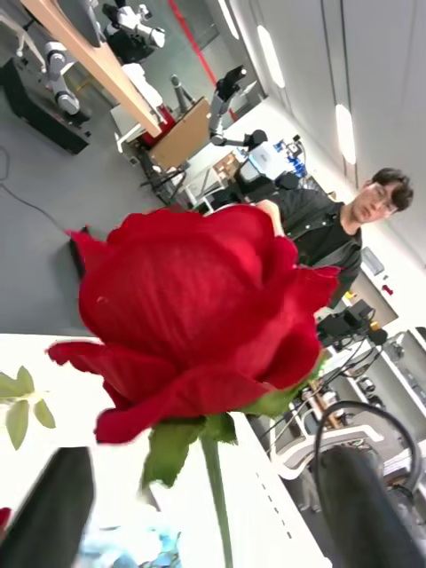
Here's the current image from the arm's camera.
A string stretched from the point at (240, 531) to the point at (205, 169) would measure 20.7 feet.
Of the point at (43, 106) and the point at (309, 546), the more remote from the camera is the point at (43, 106).
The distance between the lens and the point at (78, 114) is 10.3 feet.
